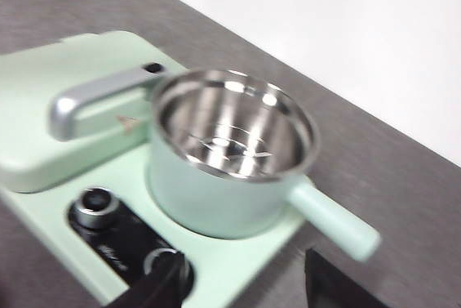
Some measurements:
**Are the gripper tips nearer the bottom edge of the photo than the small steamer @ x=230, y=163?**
yes

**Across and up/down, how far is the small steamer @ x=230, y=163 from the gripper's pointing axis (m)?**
left: 0.015 m / down: 0.056 m

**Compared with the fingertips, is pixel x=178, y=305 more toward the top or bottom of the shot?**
bottom

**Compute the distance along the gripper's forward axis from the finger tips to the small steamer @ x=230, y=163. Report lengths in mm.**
256 mm

